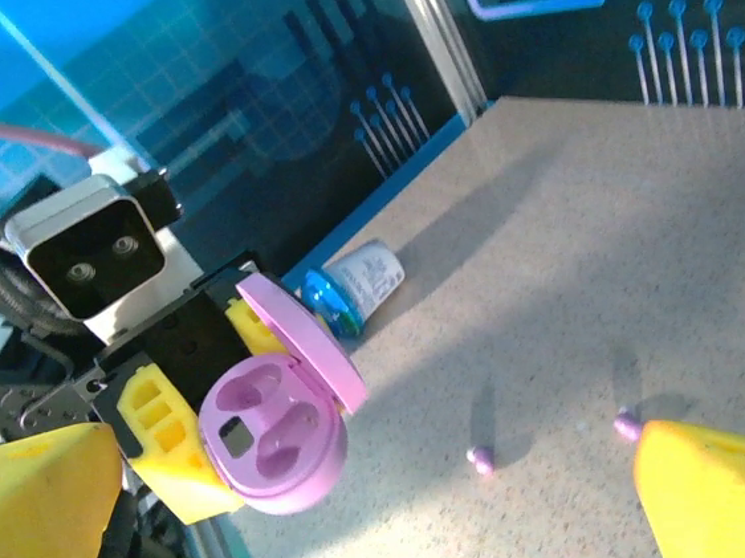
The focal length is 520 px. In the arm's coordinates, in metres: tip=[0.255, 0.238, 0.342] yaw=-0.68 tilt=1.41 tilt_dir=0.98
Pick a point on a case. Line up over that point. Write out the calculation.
Case: at (275, 435)
Spot straight below the gripper: below the picture
Error right in the picture ≈ -0.053 m
Error up in the picture ≈ 0.041 m
Picture right, in the arm's axes = (cos(yaw), sin(yaw)) = (cos(-0.68), sin(-0.68)) = (0.778, -0.629)
Picture up, in the arm's axes = (-sin(yaw), cos(yaw)) = (0.629, 0.778)
Move = error right × picture right + error up × picture up = -0.053 × (0.778, -0.629) + 0.041 × (0.629, 0.778) = (-0.015, 0.065) m
Goal = tip + move = (0.255, 0.238) + (-0.015, 0.065) = (0.240, 0.303) m
Length of the move = √((-0.015)² + 0.065²) = 0.067 m
Lined up before moving (within 0.02 m)? 0.067 ≥ 0.02, so no
